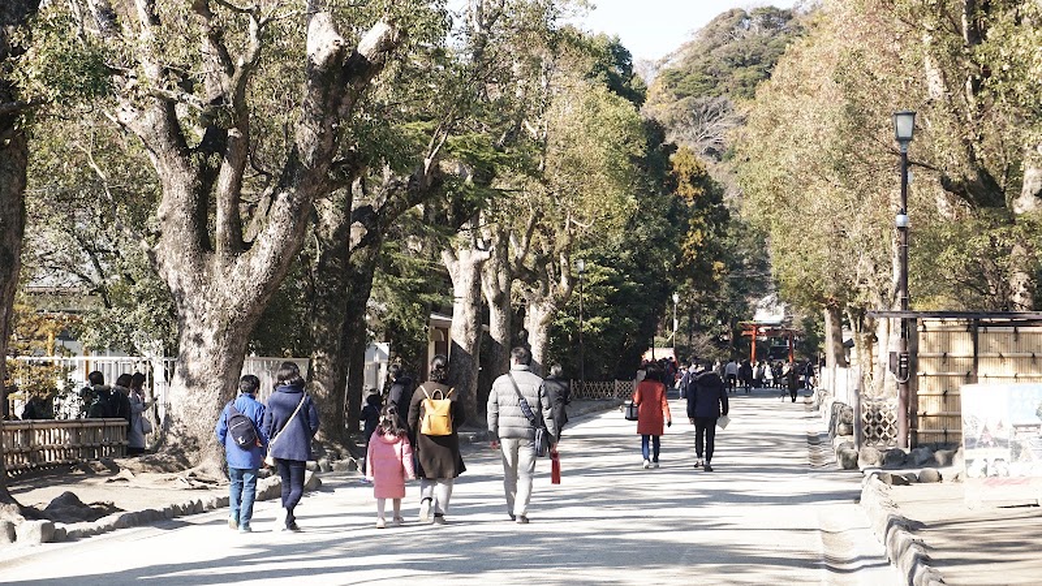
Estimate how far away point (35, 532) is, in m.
13.984
